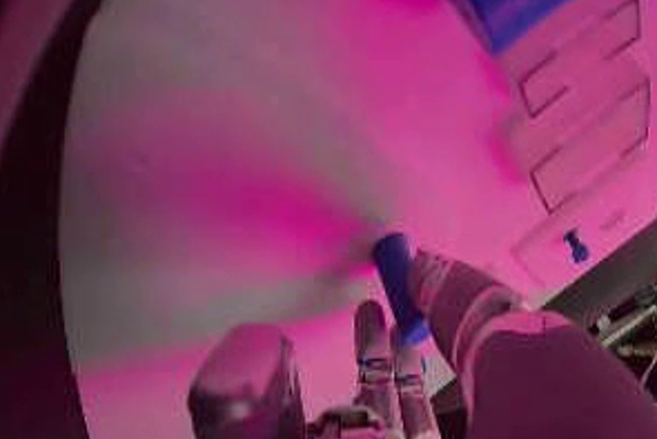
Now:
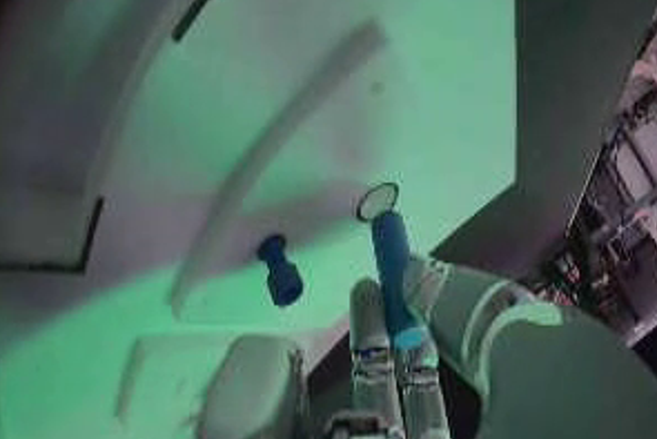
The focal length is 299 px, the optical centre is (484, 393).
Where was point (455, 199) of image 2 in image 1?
[634, 221]
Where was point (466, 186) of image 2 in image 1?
[642, 213]
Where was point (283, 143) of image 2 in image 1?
[598, 186]
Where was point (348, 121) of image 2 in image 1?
[618, 180]
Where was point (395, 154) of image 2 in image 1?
[624, 196]
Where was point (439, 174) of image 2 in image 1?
[634, 207]
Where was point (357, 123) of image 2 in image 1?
[620, 182]
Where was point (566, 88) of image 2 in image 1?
out of view
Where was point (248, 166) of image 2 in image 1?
[583, 191]
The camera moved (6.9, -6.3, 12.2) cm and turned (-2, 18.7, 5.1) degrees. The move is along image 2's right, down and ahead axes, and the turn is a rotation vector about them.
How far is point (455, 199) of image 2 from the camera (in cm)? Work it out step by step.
Match in image 1: (634, 221)
Lens distortion: too large to triangulate
Depth by eye ≈ 18.1 cm
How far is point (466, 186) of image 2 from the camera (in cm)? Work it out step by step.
Match in image 1: (642, 213)
Lens distortion: too large to triangulate
Depth by eye ≈ 17.6 cm
